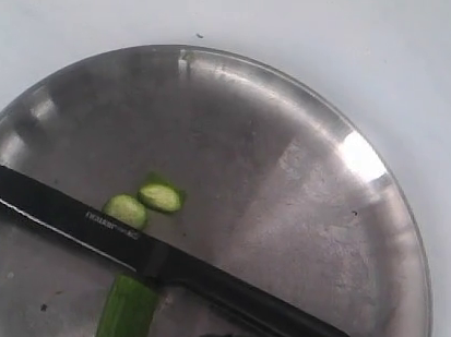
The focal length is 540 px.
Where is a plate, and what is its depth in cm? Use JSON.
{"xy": [295, 206], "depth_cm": 31.5}
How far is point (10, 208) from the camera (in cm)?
27.2
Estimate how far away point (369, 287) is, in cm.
31.3
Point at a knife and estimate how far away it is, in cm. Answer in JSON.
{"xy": [159, 262], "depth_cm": 27.6}
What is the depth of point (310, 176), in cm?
32.4
